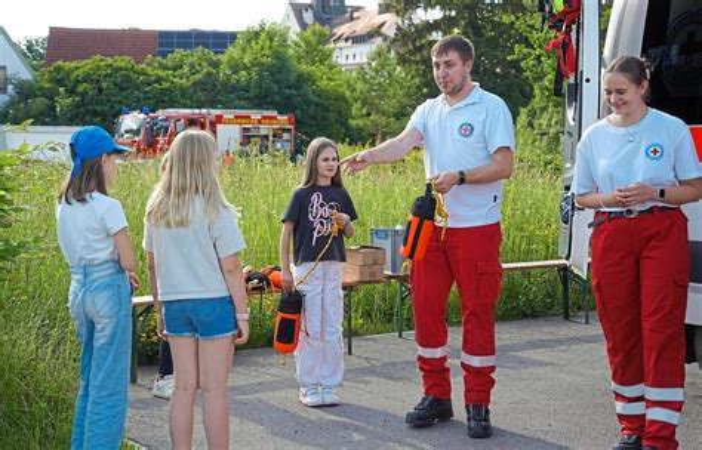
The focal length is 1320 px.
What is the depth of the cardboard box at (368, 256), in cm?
996.1
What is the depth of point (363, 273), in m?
9.969
